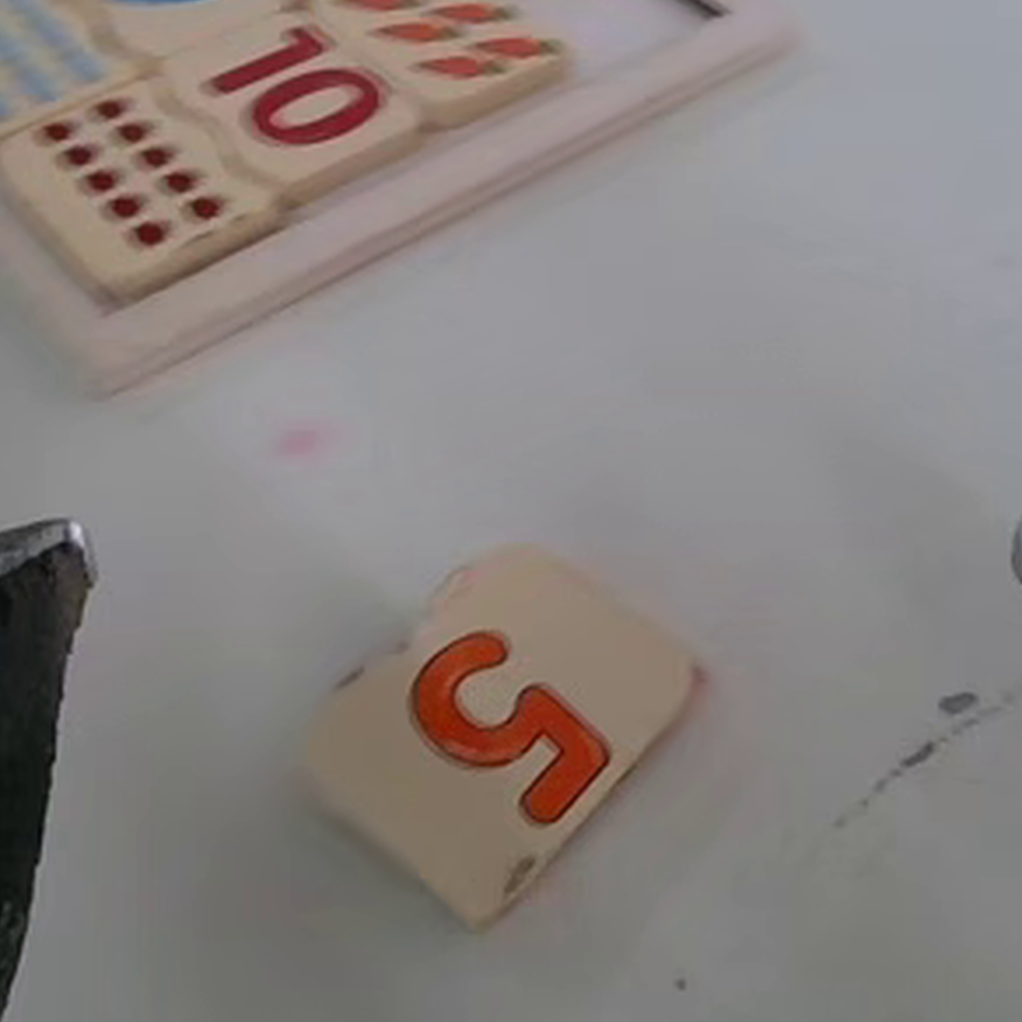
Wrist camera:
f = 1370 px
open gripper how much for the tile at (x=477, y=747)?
3 cm
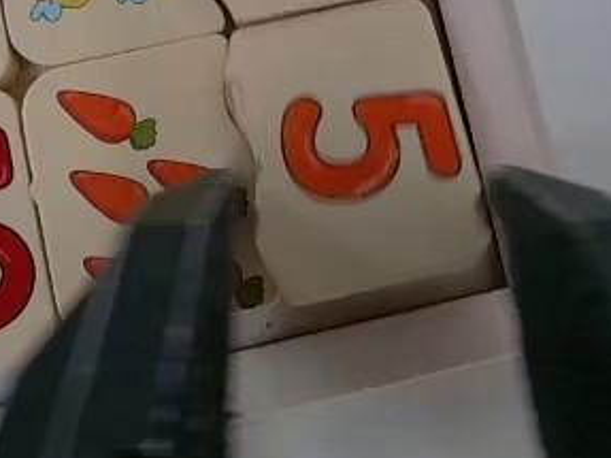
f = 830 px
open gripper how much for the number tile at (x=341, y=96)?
3 cm
